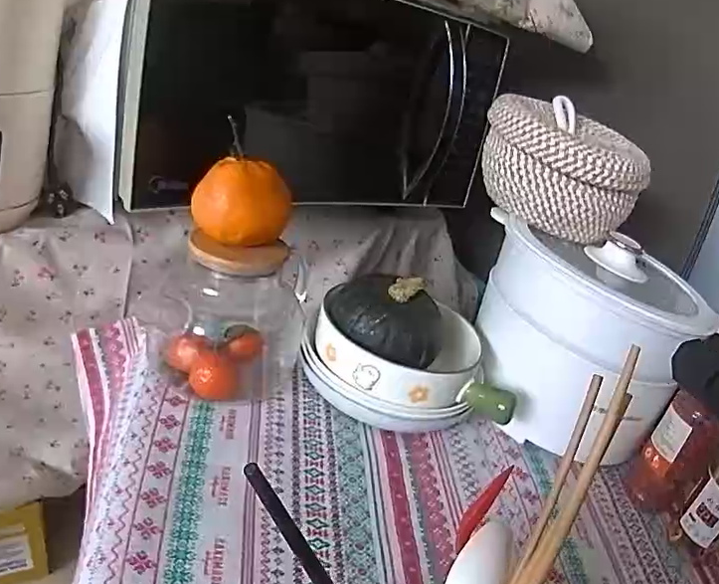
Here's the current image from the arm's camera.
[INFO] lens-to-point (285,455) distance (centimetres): 47.3
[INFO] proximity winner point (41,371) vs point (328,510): point (328,510)
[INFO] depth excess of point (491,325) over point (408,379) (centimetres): 9.4
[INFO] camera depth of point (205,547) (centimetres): 36.7
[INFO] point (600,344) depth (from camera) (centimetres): 51.3
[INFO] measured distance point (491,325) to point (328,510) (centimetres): 25.9
